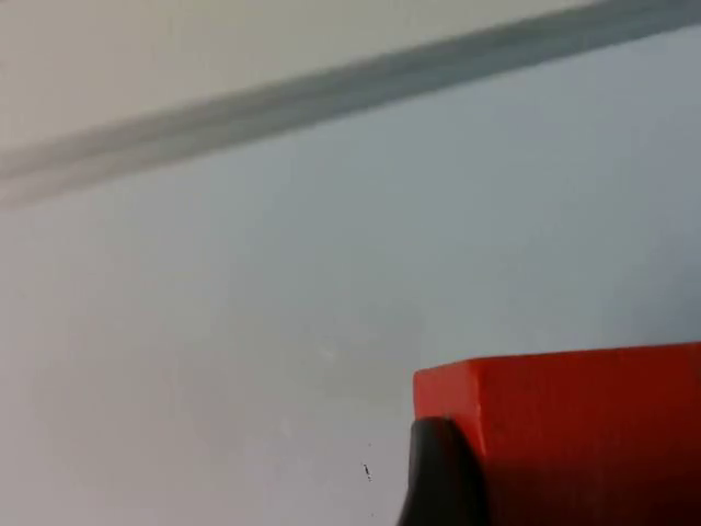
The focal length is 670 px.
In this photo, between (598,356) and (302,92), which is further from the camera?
(302,92)

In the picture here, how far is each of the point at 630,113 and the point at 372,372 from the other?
0.145 metres

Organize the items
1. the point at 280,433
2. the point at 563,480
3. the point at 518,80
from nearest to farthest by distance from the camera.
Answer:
the point at 563,480
the point at 280,433
the point at 518,80

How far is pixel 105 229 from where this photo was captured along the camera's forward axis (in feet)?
0.808

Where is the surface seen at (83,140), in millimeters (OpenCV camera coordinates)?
(-100, -50, 249)

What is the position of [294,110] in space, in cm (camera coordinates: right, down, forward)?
(-2.3, -6.3, 25.7)

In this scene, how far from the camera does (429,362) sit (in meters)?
0.250

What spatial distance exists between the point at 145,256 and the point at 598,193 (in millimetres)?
174

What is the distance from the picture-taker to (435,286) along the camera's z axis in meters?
0.253

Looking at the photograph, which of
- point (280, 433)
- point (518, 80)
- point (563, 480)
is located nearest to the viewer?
point (563, 480)

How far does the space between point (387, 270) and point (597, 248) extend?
82 mm

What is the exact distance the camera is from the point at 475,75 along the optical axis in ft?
0.868

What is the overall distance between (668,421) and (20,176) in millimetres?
227

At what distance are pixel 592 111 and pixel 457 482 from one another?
21.7cm

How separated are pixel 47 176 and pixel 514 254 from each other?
175mm

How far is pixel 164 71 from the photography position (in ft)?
0.841

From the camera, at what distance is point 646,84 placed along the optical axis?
0.271 m

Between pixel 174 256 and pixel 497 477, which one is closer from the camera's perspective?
pixel 497 477

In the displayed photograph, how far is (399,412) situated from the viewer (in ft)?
0.809

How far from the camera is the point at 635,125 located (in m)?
0.268

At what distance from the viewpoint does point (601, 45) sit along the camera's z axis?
0.271m

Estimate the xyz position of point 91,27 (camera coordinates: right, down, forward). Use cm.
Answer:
(-9.9, -9.4, 25.6)

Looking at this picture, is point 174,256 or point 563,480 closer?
point 563,480
